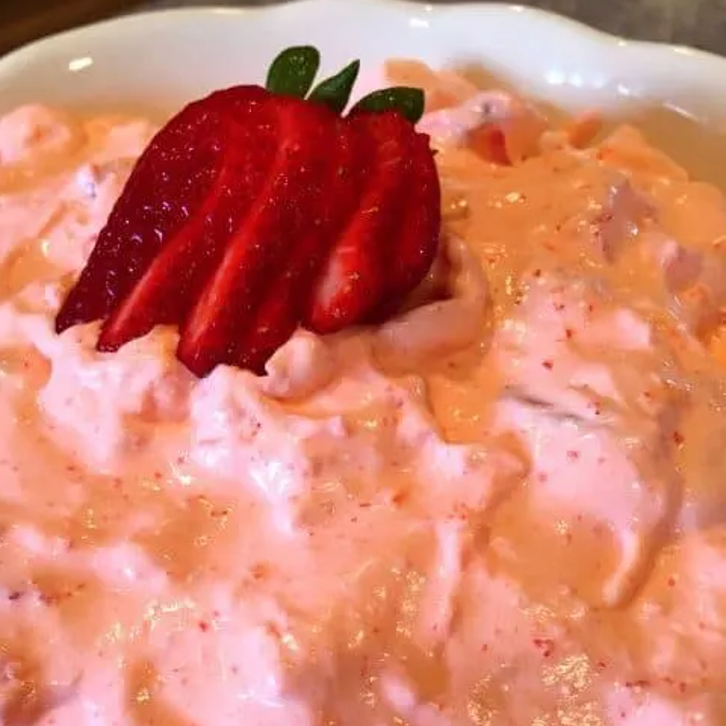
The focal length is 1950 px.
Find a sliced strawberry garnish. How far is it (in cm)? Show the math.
Pixel: (265, 220)
Edges: (56, 325), (425, 138)
Size in pixels = √((425 - 56)² + (325 - 138)²) = 414 px
True size ≈ 5.2 cm
Depth = focal length × true size / size in pixels = 1950 × 5.2 / 414 = 24.5 cm
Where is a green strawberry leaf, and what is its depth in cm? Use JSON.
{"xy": [395, 102], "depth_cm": 26.5}
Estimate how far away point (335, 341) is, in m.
0.240
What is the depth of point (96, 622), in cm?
22.4
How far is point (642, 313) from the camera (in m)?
0.246
